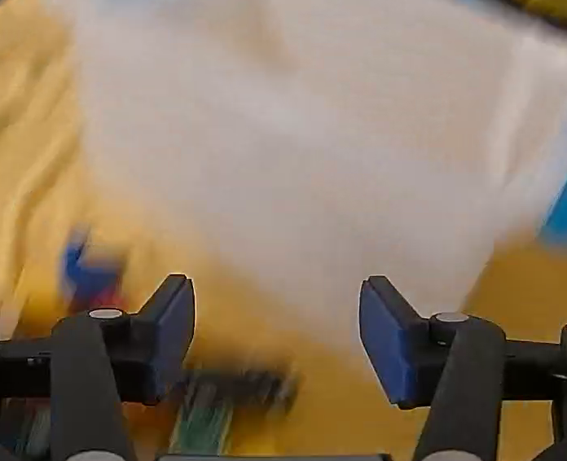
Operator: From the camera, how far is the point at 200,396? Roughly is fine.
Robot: The point at 200,396 sits 28 centimeters from the camera.
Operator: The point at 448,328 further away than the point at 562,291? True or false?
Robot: False.
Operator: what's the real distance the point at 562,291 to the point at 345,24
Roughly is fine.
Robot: The actual distance between the point at 562,291 and the point at 345,24 is close to 22 centimeters.
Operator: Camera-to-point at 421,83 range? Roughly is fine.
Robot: The point at 421,83 lies at roughly 37 centimeters from the camera.
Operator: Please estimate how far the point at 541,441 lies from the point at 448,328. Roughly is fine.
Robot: The distance separating the point at 541,441 and the point at 448,328 is roughly 24 centimeters.
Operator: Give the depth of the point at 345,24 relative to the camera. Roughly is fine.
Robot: In camera coordinates, the point at 345,24 has a depth of 38 centimeters.
